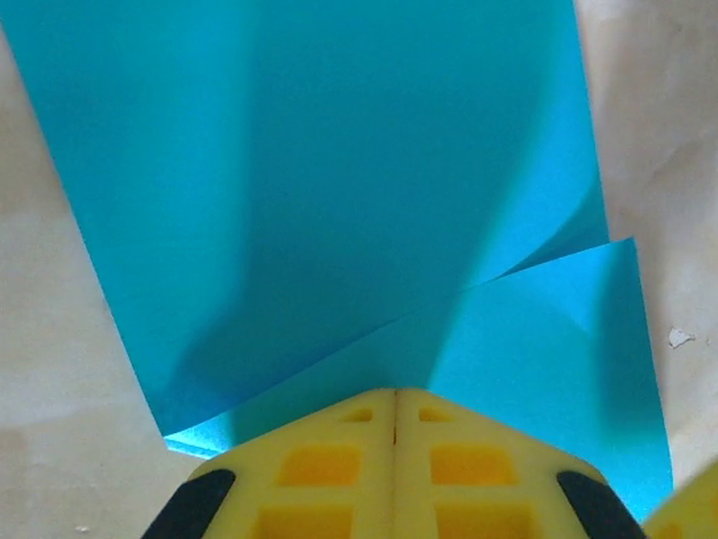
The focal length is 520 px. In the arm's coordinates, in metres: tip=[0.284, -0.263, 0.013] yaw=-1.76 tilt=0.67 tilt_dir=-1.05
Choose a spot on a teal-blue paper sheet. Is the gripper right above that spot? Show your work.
Teal-blue paper sheet: at (312, 112)
Where the gripper would land: (390, 413)
Offset right in the picture ≈ -0.015 m
Offset up in the picture ≈ 0.053 m
Picture right, in the arm's axes = (cos(yaw), sin(yaw)) = (cos(-1.76), sin(-1.76)) = (-0.188, -0.982)
Picture up, in the arm's axes = (-sin(yaw), cos(yaw)) = (0.982, -0.188)
Move = offset right × picture right + offset up × picture up = -0.015 × (-0.188, -0.982) + 0.053 × (0.982, -0.188) = (0.055, 0.005) m
New position = tip + move = (0.284, -0.263) + (0.055, 0.005) = (0.339, -0.258) m
Length of the move = √(0.055² + 0.005²) = 0.055 m
Lined up (within 0.02 m)? 0.055 ≥ 0.02, so no
